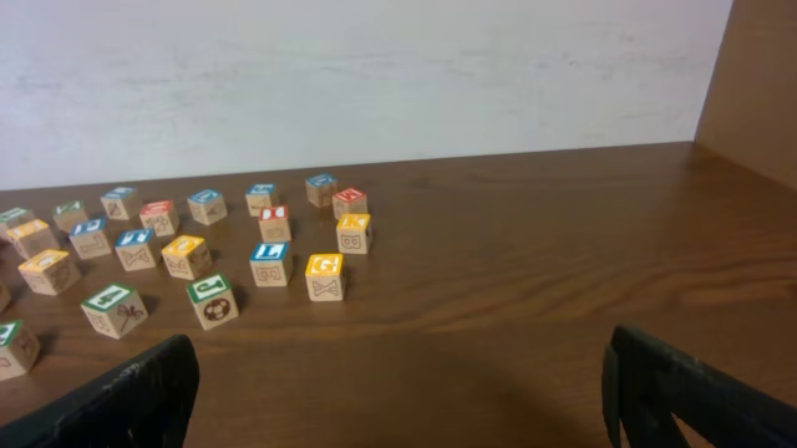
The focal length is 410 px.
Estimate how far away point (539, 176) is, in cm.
55.5
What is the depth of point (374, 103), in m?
0.577
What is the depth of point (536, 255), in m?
0.401
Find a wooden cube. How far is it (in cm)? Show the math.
Position in the image: (115, 310)
Endpoints: (102, 289), (128, 331)
Span in the image = √((128 - 102)² + (331 - 289)²) = 49 px
Actual span ≈ 4.1 cm
Depth = focal length × actual span / span in the image = 410 × 4.1 / 49 = 34.3 cm
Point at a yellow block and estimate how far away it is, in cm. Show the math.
Position in the image: (325, 265)
Endpoints: (308, 265), (343, 265)
Span in the image = 343 - 308 = 35 px
Actual span ≈ 3.1 cm
Depth = focal length × actual span / span in the image = 410 × 3.1 / 35 = 36.3 cm
